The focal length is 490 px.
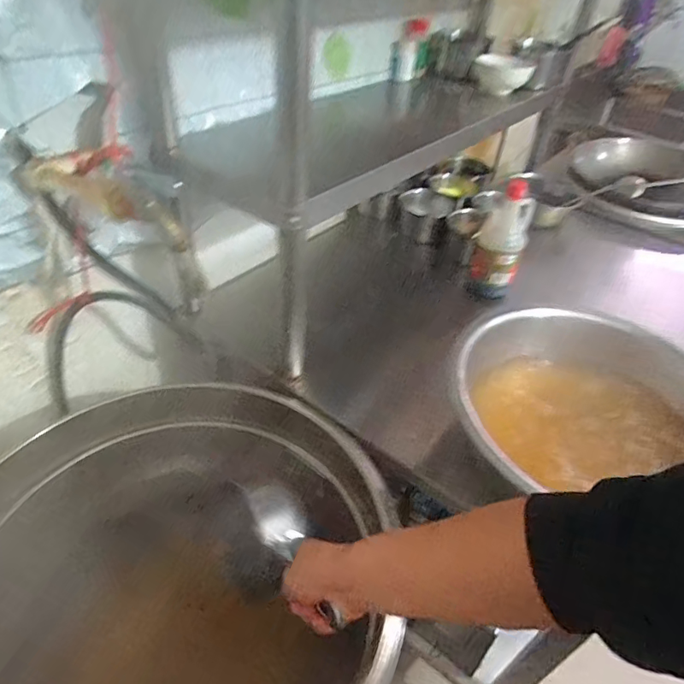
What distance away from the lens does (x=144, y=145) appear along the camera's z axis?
0.657 metres

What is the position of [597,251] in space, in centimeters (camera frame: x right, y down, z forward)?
(61.8, -21.9, 119.1)

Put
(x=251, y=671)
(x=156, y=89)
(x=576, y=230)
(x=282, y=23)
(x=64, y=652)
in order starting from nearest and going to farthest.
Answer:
1. (x=282, y=23)
2. (x=156, y=89)
3. (x=64, y=652)
4. (x=251, y=671)
5. (x=576, y=230)

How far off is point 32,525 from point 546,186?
127.0cm

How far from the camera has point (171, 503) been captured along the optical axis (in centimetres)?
84.6

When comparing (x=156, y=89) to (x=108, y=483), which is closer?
(x=156, y=89)

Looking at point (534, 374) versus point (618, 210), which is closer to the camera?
point (534, 374)

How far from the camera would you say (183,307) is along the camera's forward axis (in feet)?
2.759

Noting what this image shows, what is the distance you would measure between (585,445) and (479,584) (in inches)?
14.53

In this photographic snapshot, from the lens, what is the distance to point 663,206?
1231 mm

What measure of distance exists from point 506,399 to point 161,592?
0.626 metres

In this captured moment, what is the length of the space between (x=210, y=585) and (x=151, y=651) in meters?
0.120

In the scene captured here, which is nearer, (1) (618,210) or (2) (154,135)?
(2) (154,135)

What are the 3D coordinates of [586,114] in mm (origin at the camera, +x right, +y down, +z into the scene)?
(955, -885, 1917)

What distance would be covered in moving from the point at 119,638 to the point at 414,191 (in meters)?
1.004

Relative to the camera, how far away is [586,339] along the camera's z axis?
0.735 m

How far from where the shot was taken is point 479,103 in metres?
1.074

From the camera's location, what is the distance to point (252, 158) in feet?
2.412

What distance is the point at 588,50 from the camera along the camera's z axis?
6.289 ft

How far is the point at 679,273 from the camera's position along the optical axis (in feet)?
3.805

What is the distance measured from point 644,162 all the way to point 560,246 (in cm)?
57.1

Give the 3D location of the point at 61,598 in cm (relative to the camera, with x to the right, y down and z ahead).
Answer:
(-42.2, 38.7, 73.9)

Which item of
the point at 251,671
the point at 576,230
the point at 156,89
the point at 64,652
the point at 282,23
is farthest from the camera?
the point at 576,230
